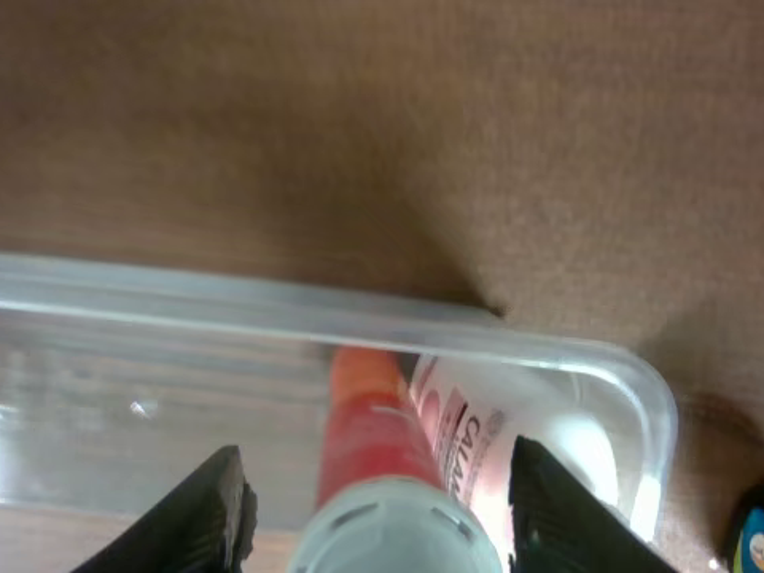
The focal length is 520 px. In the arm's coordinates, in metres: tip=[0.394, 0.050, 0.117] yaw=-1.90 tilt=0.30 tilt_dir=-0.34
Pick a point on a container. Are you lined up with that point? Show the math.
Container: pixel (123, 366)
Spot straight below the gripper: (356, 330)
Offset right in the picture ≈ -0.102 m
Offset up in the picture ≈ -0.018 m
Picture right, in the arm's axes = (cos(yaw), sin(yaw)) = (cos(-1.90), sin(-1.90)) = (-0.323, -0.946)
Picture up, in the arm's axes = (-sin(yaw), cos(yaw)) = (0.946, -0.323)
Move = offset right × picture right + offset up × picture up = -0.102 × (-0.323, -0.946) + (-0.018) × (0.946, -0.323) = (0.016, 0.102) m
New position = tip + move = (0.394, 0.050) + (0.016, 0.102) = (0.410, 0.152) m
Length of the move = √(0.016² + 0.102²) = 0.103 m
Lined up (within 0.02 m)? 0.103 ≥ 0.02, so no
